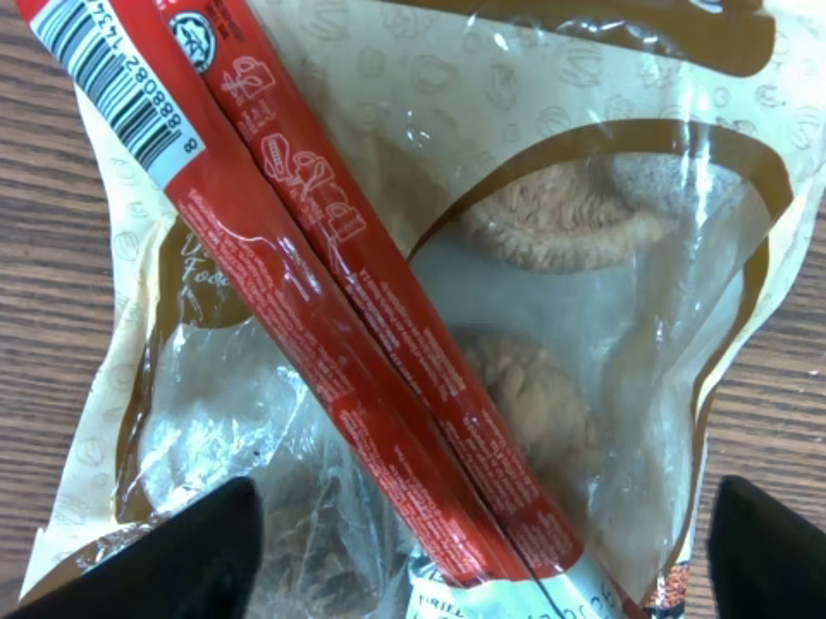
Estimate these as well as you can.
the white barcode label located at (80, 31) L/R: Left.
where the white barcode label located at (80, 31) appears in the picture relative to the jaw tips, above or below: Above.
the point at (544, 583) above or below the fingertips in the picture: Below.
